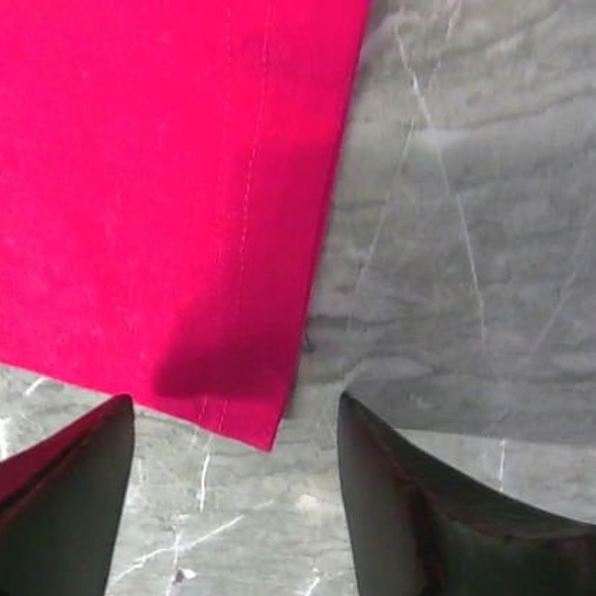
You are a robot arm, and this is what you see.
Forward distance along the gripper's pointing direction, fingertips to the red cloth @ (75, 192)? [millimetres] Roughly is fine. Roughly 26 mm
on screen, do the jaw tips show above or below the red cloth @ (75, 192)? Below
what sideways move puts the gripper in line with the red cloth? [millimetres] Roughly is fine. 36 mm to the left
